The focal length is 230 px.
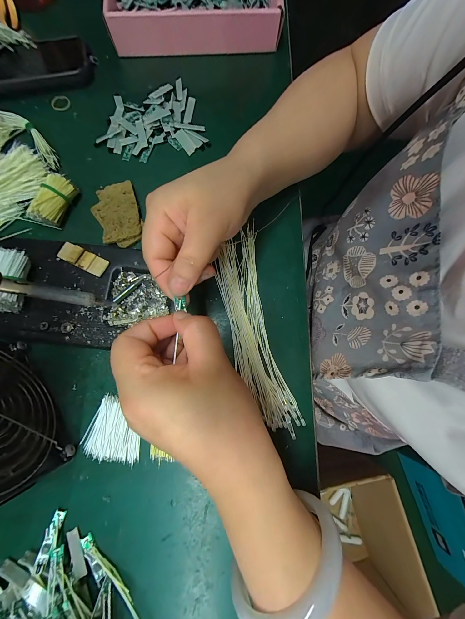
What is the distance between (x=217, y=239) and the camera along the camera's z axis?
160 mm

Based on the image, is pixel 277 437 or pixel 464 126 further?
pixel 277 437

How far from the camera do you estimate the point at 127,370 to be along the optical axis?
126 mm

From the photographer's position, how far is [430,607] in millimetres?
659

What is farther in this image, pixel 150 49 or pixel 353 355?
pixel 150 49

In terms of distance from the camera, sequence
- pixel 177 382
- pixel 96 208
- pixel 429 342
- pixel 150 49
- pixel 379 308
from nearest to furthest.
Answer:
pixel 177 382, pixel 429 342, pixel 379 308, pixel 96 208, pixel 150 49

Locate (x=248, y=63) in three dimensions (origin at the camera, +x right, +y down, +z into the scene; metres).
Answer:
(0.022, -0.333, 0.315)

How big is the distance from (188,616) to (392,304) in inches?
11.22

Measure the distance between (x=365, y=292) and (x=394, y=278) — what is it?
2.6 centimetres

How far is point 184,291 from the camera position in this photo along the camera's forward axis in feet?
0.54

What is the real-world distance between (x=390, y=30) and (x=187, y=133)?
20.5 cm

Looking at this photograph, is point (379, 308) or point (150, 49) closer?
point (379, 308)

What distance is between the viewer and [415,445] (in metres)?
0.18

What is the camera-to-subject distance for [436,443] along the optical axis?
0.16 metres

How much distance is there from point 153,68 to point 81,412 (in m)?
0.43

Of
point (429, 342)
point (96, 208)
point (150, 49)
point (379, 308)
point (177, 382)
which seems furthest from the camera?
point (150, 49)

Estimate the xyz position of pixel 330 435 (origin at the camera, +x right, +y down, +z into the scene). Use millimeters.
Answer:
(149, 192, 355)

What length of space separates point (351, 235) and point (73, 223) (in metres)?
0.29

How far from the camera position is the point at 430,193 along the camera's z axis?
157 millimetres

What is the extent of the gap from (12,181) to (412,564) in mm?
1347

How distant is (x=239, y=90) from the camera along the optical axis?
0.32 m

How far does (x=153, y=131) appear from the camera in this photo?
276 millimetres

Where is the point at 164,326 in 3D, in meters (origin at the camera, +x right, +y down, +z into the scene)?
(-0.046, 0.011, 0.156)
